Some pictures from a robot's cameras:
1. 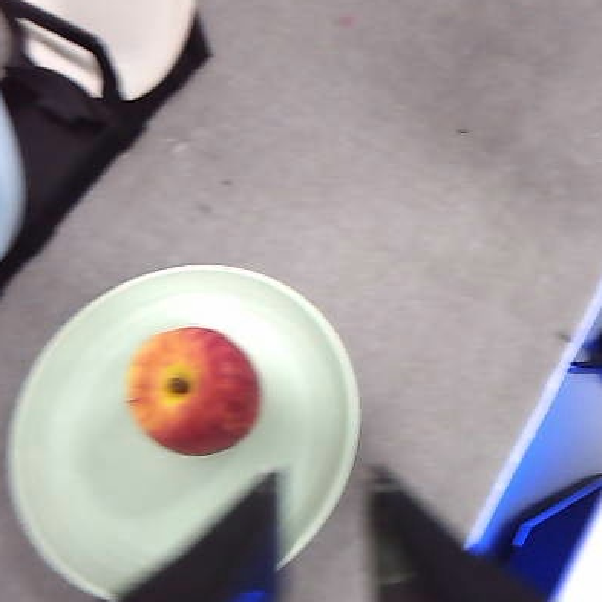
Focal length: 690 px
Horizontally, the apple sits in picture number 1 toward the left.
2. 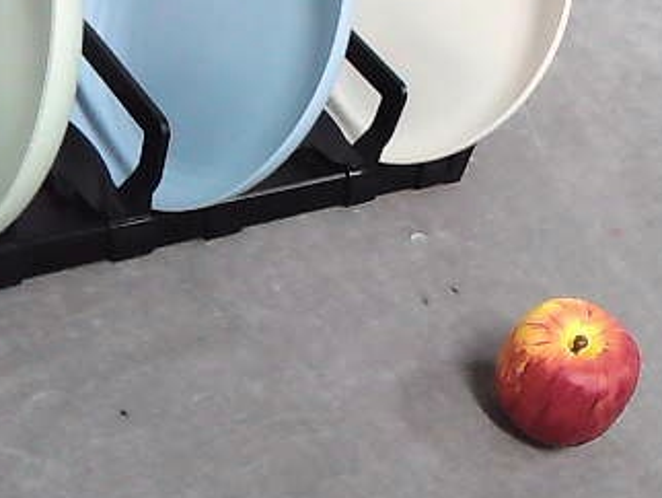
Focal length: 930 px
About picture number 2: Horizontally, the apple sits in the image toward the right.
